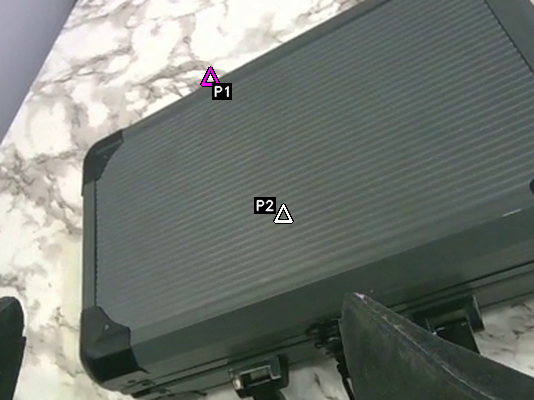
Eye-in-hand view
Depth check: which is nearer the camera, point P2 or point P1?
point P2

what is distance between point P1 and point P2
288 millimeters

